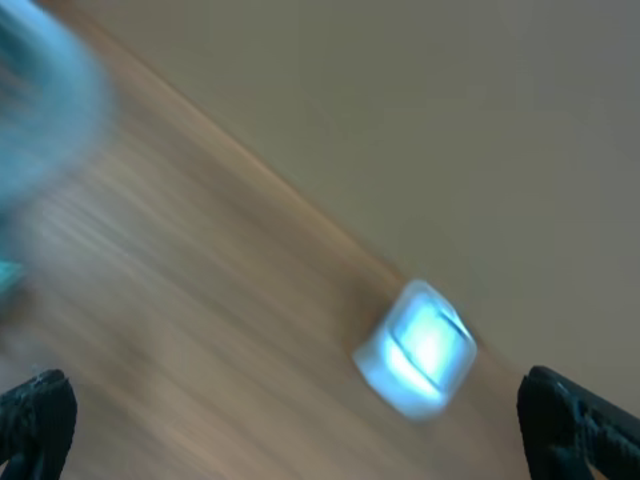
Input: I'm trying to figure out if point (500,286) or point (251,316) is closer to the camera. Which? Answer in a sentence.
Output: Between point (251,316) and point (500,286), the nearer to the camera turns out to be point (251,316).
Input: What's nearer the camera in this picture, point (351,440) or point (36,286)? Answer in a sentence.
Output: Between point (36,286) and point (351,440), the nearer to the camera turns out to be point (36,286).
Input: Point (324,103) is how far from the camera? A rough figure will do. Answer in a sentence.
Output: By my estimate, point (324,103) is 546 mm from the camera.
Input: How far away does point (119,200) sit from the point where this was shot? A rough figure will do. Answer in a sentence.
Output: The distance from the camera to point (119,200) is 526 mm.
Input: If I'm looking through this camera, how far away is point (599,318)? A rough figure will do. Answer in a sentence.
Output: The estimated depth of point (599,318) from the camera is 581 mm.
